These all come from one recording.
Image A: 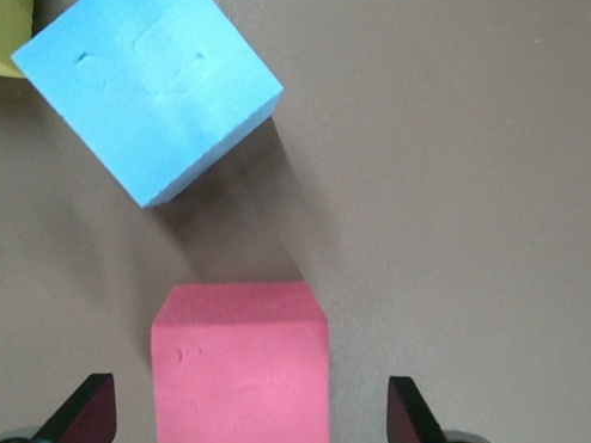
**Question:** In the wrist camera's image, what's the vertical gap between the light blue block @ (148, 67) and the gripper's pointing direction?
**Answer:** up: 4.5 inches

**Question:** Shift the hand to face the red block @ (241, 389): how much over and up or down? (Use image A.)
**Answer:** left: 0.1 inches, up: 0.3 inches

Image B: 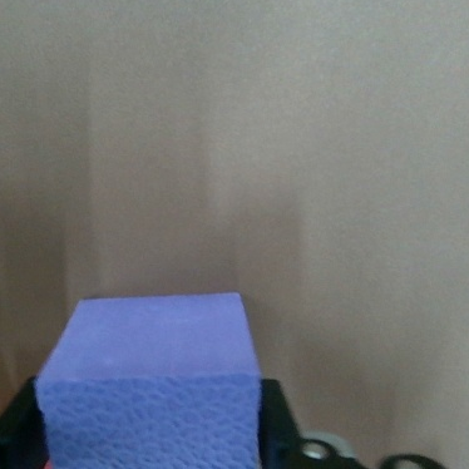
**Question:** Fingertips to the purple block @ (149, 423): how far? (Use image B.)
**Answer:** 1.6 inches

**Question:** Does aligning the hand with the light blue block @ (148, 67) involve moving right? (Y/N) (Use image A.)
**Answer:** N

